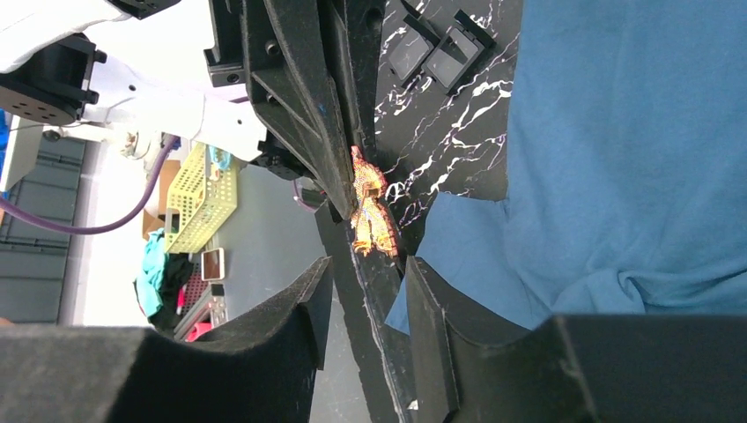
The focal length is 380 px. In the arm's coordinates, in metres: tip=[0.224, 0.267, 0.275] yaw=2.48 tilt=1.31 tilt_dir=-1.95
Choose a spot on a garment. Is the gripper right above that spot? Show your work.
Garment: at (613, 235)
Spot straight below the gripper: (566, 298)
Gap right in the image ≈ 0.033 m
Gap up in the image ≈ 0.050 m
Image right, in the arm's axes = (cos(yaw), sin(yaw)) = (cos(2.48), sin(2.48)) = (-0.789, 0.614)
Image up, in the arm's axes = (-sin(yaw), cos(yaw)) = (-0.614, -0.789)
Move = gap right × image right + gap up × image up = 0.033 × (-0.789, 0.614) + 0.050 × (-0.614, -0.789) = (-0.057, -0.019) m
Goal = tip + move = (0.224, 0.267) + (-0.057, -0.019) = (0.167, 0.248) m
Distance to move = √((-0.057)² + (-0.019)²) = 0.060 m
Lined up (within 0.02 m)? 0.060 ≥ 0.02, so no
